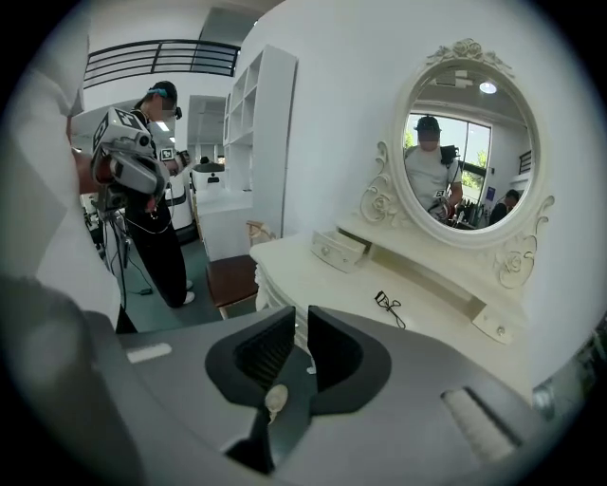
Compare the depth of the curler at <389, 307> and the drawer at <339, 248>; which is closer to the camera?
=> curler
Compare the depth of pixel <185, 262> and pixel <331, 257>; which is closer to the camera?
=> pixel <331, 257>
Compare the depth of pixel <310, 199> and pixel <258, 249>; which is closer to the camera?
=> pixel <258, 249>
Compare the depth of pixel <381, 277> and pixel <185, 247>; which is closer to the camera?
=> pixel <381, 277>
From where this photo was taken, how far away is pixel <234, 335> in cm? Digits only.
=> 6.1
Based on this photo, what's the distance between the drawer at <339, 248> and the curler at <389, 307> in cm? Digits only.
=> 22.6
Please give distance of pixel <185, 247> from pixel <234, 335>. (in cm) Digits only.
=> 238.4
